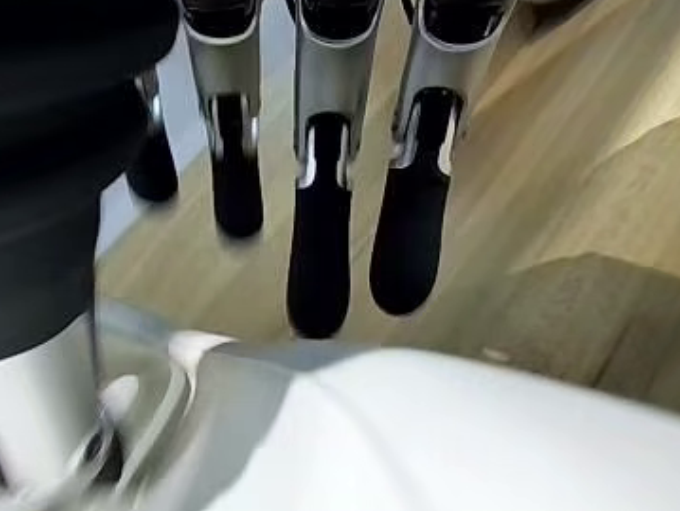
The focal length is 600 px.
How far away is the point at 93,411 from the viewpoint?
8.9cm

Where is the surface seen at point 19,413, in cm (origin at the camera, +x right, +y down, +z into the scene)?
(-4.4, 2.2, 7.7)

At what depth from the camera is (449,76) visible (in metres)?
0.128

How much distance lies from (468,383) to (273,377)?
0.032 meters

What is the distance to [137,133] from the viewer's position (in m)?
0.066

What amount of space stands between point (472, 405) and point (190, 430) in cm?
4.9

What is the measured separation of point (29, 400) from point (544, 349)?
13.8 cm

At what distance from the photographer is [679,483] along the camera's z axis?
80 mm

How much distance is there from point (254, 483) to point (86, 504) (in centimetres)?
3.7

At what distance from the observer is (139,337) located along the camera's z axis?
0.425ft

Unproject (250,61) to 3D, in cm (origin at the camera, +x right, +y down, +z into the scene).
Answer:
(-2.1, -4.6, 14.2)

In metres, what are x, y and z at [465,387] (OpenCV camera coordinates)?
(0.019, 0.020, 0.095)

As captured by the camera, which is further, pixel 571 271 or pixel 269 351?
pixel 571 271

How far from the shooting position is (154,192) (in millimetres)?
174

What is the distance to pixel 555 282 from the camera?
188 mm

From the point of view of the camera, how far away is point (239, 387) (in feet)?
0.344

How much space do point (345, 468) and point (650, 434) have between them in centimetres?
4.1

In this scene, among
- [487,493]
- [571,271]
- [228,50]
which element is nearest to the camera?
[487,493]

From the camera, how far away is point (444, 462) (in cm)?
8.5

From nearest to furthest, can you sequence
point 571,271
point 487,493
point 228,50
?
point 487,493 < point 228,50 < point 571,271

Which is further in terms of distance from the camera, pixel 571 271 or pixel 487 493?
pixel 571 271
